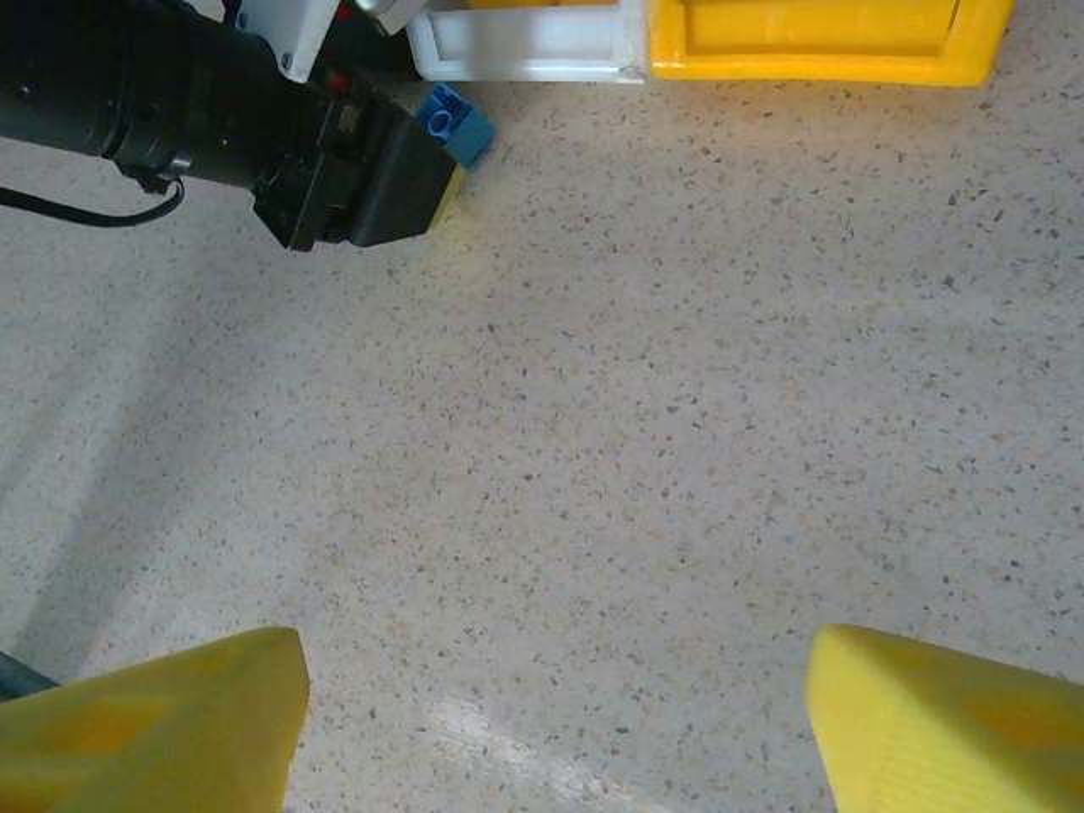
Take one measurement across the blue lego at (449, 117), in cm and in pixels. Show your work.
Actual size: about 3.6 cm
Opposite edges: (428, 96), (483, 151)
Apparent size = sqrt((483 - 428)^2 + (151 - 96)^2) = 78 px
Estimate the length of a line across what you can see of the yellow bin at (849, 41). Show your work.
Actual size: about 11.7 cm
Opposite edges: (651, 43), (998, 43)
Apparent size = 998 - 651 = 347 px
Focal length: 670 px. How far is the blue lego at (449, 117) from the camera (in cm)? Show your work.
Depth = focal length * actual size / apparent size = 670 * 3.6 / 78 = 30.9 cm
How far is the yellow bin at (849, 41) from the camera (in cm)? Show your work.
Depth = focal length * actual size / apparent size = 670 * 11.7 / 347 = 22.6 cm
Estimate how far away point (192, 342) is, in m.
0.410
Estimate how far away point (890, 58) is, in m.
0.227
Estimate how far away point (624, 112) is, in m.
0.306
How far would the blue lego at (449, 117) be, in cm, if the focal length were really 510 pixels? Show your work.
Depth = focal length * actual size / apparent size = 510 * 3.6 / 78 = 23.5 cm
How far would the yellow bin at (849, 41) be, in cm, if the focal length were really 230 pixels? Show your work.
Depth = focal length * actual size / apparent size = 230 * 11.7 / 347 = 7.8 cm
